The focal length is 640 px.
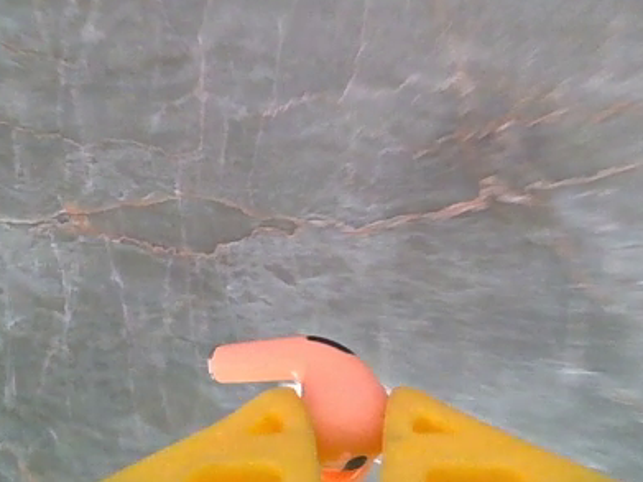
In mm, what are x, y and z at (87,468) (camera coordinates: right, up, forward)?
(-75, -72, 216)

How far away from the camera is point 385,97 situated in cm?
17.0

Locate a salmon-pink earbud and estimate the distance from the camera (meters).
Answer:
(344, 400), 0.091 meters

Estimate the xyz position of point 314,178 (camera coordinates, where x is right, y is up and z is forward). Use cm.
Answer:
(-0.2, 1.8, 17.9)

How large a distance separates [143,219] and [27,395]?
0.074 metres

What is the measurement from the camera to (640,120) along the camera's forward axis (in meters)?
0.155

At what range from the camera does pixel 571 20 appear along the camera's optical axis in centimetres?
15.4

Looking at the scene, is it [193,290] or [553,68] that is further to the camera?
[193,290]

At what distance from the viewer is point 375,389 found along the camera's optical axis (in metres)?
0.094

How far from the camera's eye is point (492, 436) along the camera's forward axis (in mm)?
78

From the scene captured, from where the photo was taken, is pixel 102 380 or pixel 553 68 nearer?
pixel 553 68

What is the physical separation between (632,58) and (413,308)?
8.6 cm

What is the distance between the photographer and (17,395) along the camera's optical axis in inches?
8.58

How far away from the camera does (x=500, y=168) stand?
0.166m

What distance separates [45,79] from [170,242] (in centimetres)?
6.3

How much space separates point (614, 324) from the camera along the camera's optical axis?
0.543 ft

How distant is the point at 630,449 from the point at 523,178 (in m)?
0.077

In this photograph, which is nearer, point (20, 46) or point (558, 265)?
point (558, 265)
